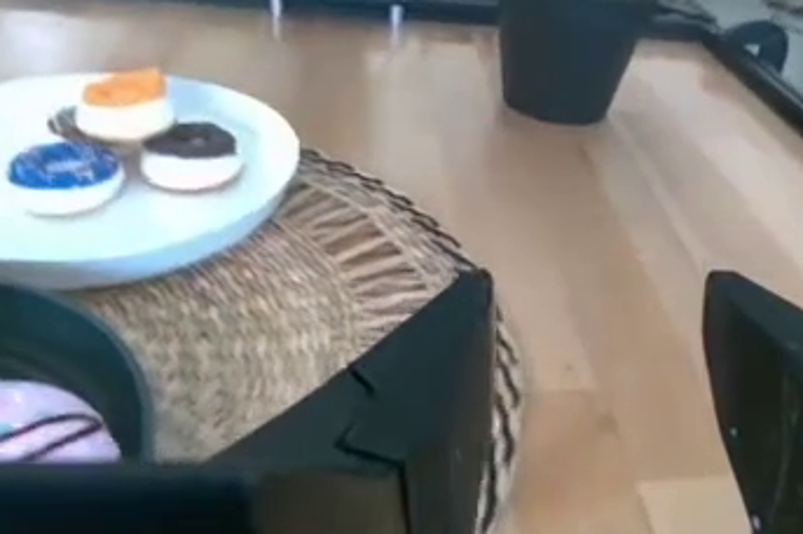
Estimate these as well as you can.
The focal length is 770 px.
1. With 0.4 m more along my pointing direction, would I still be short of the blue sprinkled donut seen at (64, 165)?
no
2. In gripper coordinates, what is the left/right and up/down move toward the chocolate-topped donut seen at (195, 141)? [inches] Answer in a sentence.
To center the chocolate-topped donut seen at (195, 141) on the tool axis, the gripper moves 7.0 in left and 2.3 in down.
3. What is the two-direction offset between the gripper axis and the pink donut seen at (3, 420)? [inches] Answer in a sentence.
Aligning the claw with the pink donut seen at (3, 420) in the end effector's frame takes 6.1 in left and 3.1 in down.
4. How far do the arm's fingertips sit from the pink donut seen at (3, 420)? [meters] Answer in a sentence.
From the fingertips, the distance to the pink donut seen at (3, 420) comes to 0.191 m.
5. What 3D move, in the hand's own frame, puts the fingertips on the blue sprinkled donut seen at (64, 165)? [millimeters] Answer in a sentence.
In the end effector's own frame, reaching the blue sprinkled donut seen at (64, 165) takes a move of 225 mm left, 59 mm down and 244 mm forward.
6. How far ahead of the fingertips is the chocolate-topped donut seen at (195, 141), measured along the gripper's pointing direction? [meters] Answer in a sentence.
Moving straight along its axis, the tool tip reaches the level of the chocolate-topped donut seen at (195, 141) after 0.285 m.
